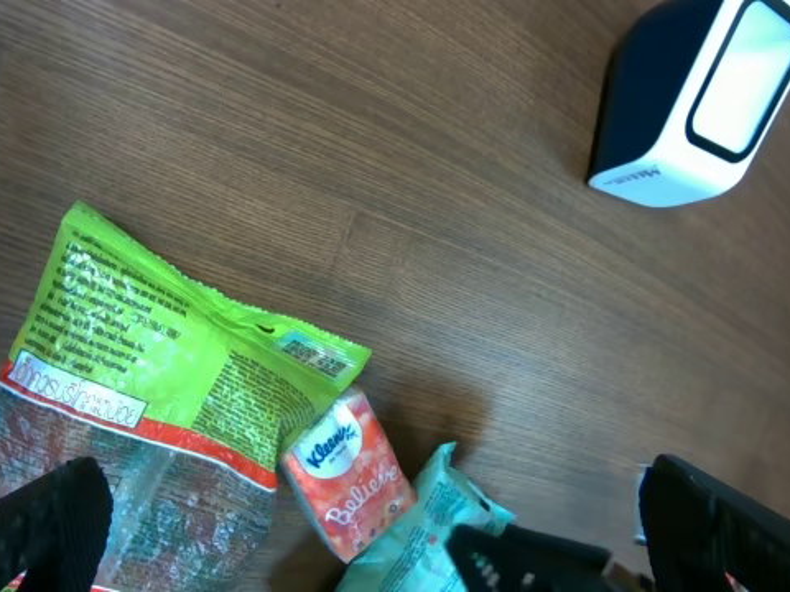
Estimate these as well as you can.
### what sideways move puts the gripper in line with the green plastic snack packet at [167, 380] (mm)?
82mm left, approximately.

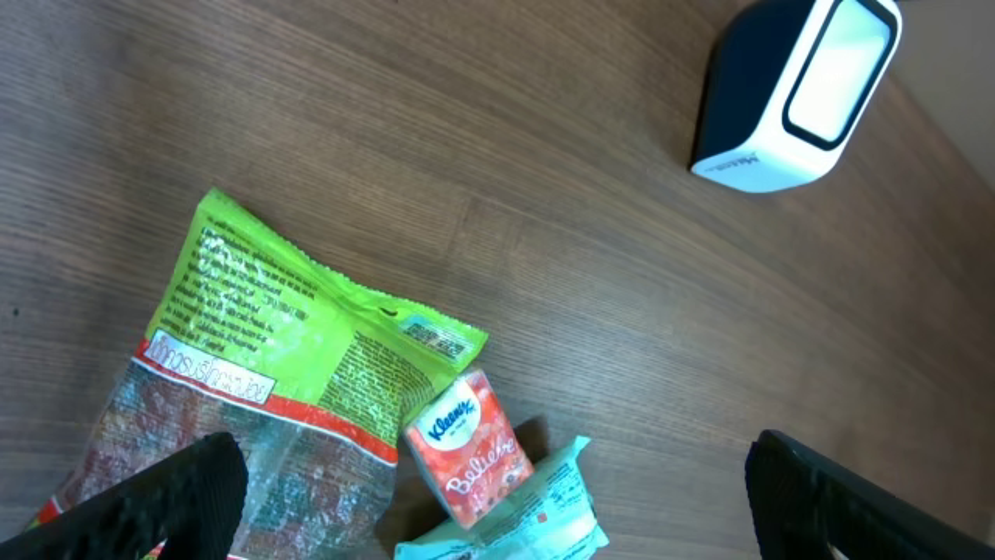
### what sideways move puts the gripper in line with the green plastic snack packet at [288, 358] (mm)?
86mm left, approximately.

